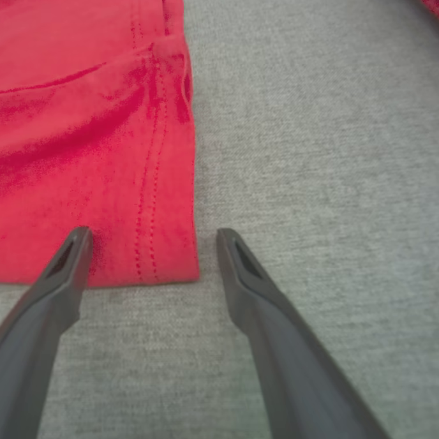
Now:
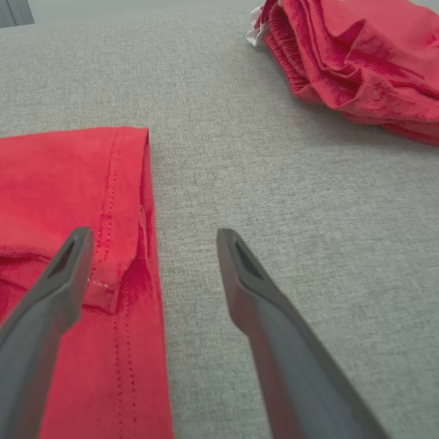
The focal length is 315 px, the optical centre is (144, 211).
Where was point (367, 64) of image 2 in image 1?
out of view
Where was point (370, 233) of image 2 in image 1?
out of view
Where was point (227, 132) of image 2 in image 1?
[364, 114]
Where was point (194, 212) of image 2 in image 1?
[333, 253]
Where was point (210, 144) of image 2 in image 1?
[341, 135]
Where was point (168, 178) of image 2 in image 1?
[283, 194]
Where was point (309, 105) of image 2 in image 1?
out of view
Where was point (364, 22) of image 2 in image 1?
out of view
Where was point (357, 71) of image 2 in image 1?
out of view
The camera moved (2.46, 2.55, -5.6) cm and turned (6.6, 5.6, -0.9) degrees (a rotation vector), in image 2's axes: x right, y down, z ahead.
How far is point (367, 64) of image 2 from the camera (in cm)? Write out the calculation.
Match in image 1: out of view, so can't triangulate
Estimated depth ≈ 15.9 cm
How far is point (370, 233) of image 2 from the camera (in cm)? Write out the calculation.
Match in image 1: out of view, so can't triangulate
Estimated depth ≈ 14.7 cm
